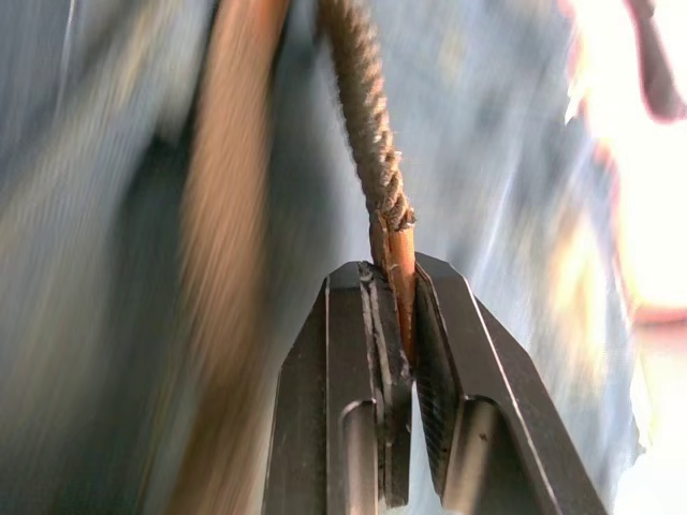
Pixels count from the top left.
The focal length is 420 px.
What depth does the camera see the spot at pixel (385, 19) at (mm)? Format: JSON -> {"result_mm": 192}
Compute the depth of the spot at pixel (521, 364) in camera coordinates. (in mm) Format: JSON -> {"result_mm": 65}
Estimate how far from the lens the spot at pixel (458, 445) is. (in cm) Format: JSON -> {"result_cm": 6.2}
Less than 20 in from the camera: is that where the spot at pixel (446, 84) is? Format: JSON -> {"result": true}
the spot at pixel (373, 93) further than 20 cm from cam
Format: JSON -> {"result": false}
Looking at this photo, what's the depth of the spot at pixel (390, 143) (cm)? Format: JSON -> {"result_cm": 8.4}
